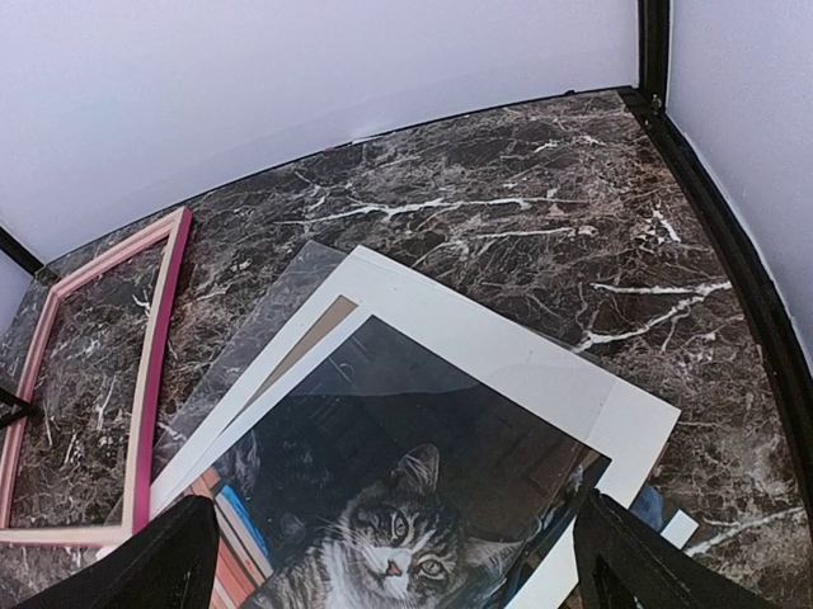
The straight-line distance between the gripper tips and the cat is 184 millimetres.
